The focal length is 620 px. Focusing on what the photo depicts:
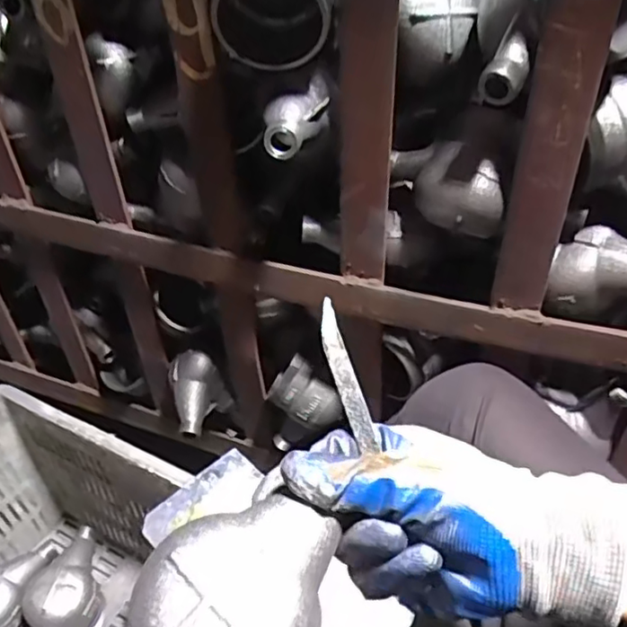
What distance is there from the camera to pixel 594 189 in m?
0.454

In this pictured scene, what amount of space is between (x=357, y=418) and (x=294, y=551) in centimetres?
7.8

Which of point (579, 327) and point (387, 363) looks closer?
point (579, 327)

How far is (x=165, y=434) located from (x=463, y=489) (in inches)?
25.38

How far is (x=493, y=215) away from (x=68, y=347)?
61.1 centimetres

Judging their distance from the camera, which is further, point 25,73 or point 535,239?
point 25,73

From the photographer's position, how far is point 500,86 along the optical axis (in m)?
0.384

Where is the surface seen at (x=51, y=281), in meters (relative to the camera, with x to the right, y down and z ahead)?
(-0.320, -0.039, 0.756)

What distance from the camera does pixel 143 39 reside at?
525 millimetres

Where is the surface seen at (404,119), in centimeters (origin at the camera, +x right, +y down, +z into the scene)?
(7.5, -15.9, 50.9)

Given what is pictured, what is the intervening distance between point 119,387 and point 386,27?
1.978ft

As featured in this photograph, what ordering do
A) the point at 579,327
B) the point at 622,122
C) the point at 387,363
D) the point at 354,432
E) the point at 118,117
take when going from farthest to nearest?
the point at 387,363
the point at 118,117
the point at 579,327
the point at 622,122
the point at 354,432

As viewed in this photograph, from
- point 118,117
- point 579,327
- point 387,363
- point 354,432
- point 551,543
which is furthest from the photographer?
point 387,363

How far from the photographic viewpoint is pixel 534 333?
50.8cm

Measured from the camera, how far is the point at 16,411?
722mm

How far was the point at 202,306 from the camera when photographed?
2.172ft

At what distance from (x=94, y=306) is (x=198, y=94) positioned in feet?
1.318

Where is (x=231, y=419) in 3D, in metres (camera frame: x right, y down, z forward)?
(-0.105, 0.134, 0.789)

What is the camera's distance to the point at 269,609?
0.253 metres

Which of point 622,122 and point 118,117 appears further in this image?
point 118,117

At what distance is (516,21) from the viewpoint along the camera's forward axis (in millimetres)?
375

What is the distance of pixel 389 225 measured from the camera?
1.685ft
